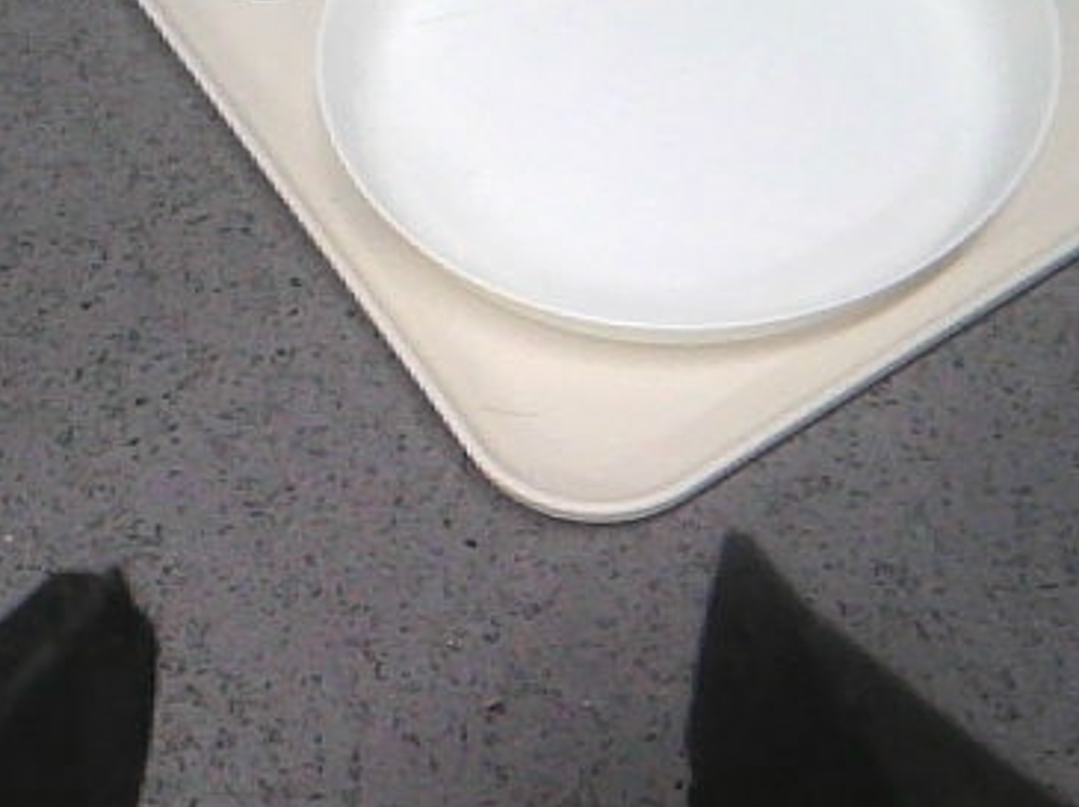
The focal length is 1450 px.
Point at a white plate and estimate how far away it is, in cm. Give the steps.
Pixel: (687, 69)
Opposite edges: (317, 66), (1056, 66)
Size in pixels = 1056 − 317 = 739 px
Physical size ≈ 18.2 cm
Distance from the camera = focal length × physical size ÷ size in pixels = 1450 × 18.2 ÷ 739 = 35.7 cm
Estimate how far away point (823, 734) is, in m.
0.095
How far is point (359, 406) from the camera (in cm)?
34.1
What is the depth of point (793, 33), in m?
0.385
